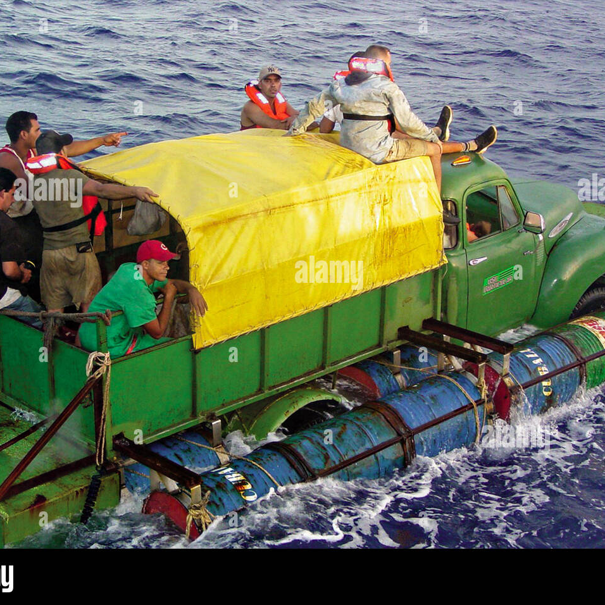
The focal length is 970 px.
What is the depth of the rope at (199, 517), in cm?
732.8
